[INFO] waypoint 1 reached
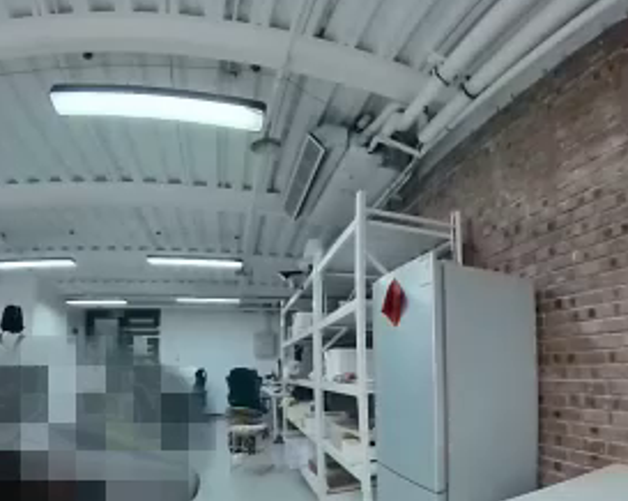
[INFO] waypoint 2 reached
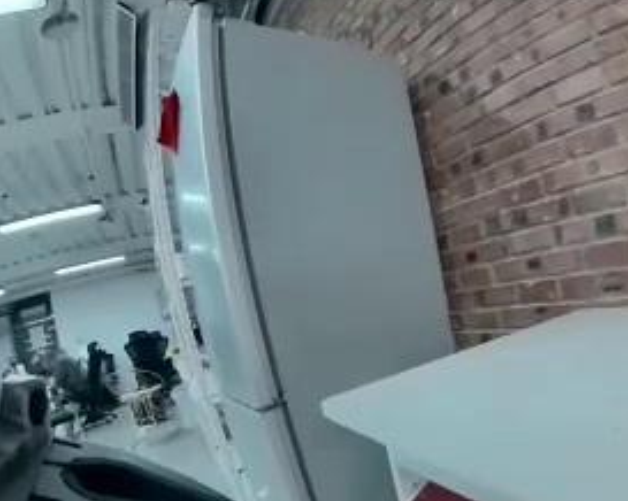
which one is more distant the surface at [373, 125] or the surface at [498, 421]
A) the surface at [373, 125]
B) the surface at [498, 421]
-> A) the surface at [373, 125]
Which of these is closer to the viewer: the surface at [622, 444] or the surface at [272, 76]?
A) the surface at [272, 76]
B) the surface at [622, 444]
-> B) the surface at [622, 444]
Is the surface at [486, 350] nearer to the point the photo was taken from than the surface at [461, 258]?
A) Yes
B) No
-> A) Yes
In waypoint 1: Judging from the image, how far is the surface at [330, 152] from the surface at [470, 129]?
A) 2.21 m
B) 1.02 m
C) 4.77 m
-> B) 1.02 m
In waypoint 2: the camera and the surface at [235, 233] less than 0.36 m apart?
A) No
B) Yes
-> A) No
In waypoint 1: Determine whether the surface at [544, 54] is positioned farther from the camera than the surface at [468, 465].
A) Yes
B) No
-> A) Yes
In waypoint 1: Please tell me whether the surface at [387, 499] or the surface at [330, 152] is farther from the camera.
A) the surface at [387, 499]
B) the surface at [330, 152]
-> B) the surface at [330, 152]
